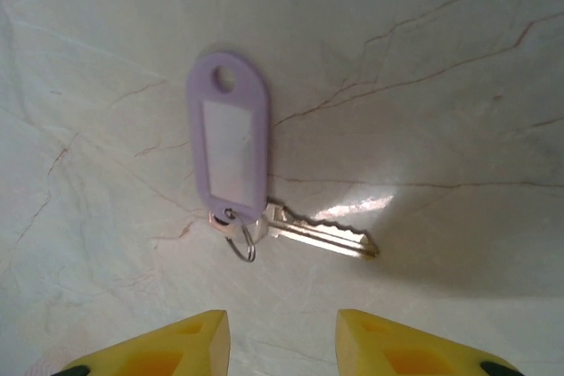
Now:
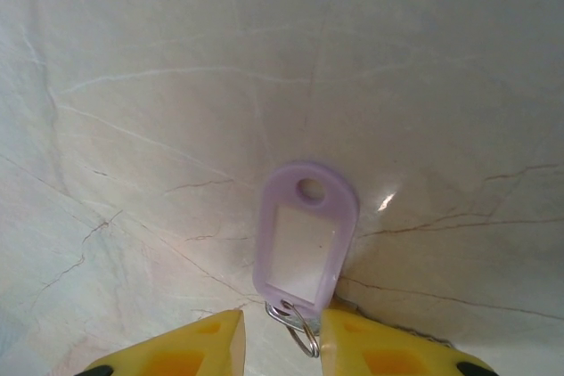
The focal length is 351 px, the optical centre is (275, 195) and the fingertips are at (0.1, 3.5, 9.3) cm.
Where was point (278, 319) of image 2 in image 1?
[222, 232]
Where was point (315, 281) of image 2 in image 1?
[248, 182]
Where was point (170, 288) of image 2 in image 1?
[127, 216]
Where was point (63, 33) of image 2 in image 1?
out of view
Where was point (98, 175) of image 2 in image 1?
[54, 95]
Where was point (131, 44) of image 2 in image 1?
out of view
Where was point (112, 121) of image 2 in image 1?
[60, 32]
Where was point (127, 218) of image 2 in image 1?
[83, 140]
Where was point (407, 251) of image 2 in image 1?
[316, 134]
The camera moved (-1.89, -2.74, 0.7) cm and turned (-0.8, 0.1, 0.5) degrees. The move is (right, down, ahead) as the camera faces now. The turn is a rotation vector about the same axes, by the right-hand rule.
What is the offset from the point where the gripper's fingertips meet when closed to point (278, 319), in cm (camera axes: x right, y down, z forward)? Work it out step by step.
Same point in image 1: (222, 232)
Lens distortion: small
Without the rotation = (222, 232) rotated by (0.8, -0.1, -0.5) degrees = (222, 228)
Shift in y = 228 - 319 = -91 px
Pixels from centre = 228 - 195 = 33 px
Depth = (focal length * move down - pixels from centre * move ahead) / shift = (351 * (-2.74) - 33 * 0.7) / (-91) = (-961.74 - 23.1) / (-91) = -984.84 / (-91) = 10.8 cm
Right of the camera = (x - centre x) * depth / focal length = (278 - 275) * 10.8 / 351 = 0.1 cm
Down from the camera = (y - centre y) * depth / focal length = (319 - 195) * 10.8 / 351 = 3.8 cm
Offset = (right, down, depth) - fingertips = (0.1, 3.8, 10.8) - (0.1, 3.5, 9.3) = (0.0, 0.3, 1.5) cm
Would closing now pinch that exact spot? maybe
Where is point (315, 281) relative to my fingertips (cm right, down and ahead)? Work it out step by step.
Same point in image 1: (248, 182)
Lens distortion: small
Without the rotation = (248, 182) rotated by (0.8, -0.1, -0.5) degrees = (247, 177)
Shift in y = 177 - 281 = -104 px
Pixels from centre = 177 - 195 = -18 px
Depth = (focal length * move down - pixels from centre * move ahead) / shift = (351 * (-2.74) - (-18) * 0.7) / (-104) = (-961.74 - (-12.6)) / (-104) = -949.14 / (-104) = 9.1 cm
Right of the camera = (x - centre x) * depth / focal length = (315 - 275) * 9.1 / 351 = 1.0 cm
Down from the camera = (y - centre y) * depth / focal length = (281 - 195) * 9.1 / 351 = 2.2 cm
Offset = (right, down, depth) - fingertips = (1.0, 2.2, 9.1) - (0.1, 3.5, 9.3) = (0.9, -1.3, -0.2) cm
Would closing now pinch that exact spot? maybe
